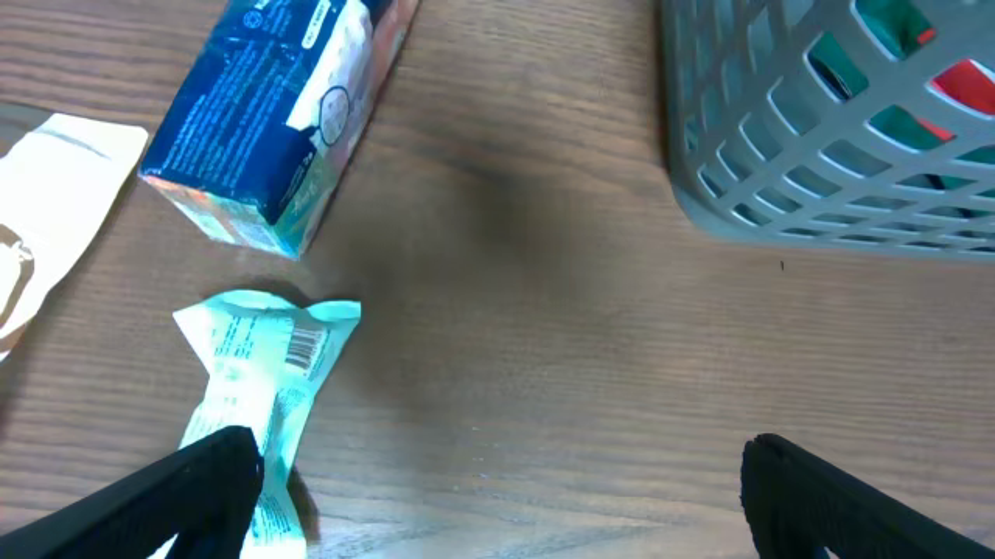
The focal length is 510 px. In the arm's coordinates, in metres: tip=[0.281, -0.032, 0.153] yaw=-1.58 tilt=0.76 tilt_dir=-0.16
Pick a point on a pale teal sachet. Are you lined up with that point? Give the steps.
Pale teal sachet: at (266, 365)
Where the gripper would land if it went straight down: (449, 441)
Gap right in the picture ≈ -0.080 m
Gap up in the picture ≈ 0.031 m
Picture right, in the arm's axes = (cos(yaw), sin(yaw)) = (cos(-1.58), sin(-1.58)) = (-0.009, -1.000)
Picture up, in the arm's axes = (-sin(yaw), cos(yaw)) = (1.000, -0.009)
Move = gap right · picture right + gap up · picture up = -0.080 · (-0.009, -1.000) + 0.031 · (1.000, -0.009) = (0.032, 0.080) m
New position = tip + move = (0.281, -0.032) + (0.032, 0.080) = (0.313, 0.048) m
Length of the move = √(0.032² + 0.080²) = 0.086 m
Lined up (within 0.02 m)? 0.086 ≥ 0.02, so no
